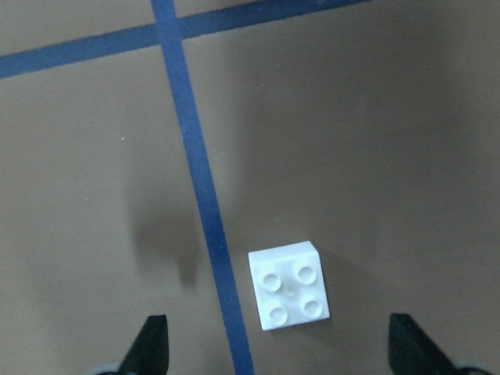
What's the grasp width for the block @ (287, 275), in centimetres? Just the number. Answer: 3.1
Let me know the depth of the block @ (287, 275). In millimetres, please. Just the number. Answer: 166
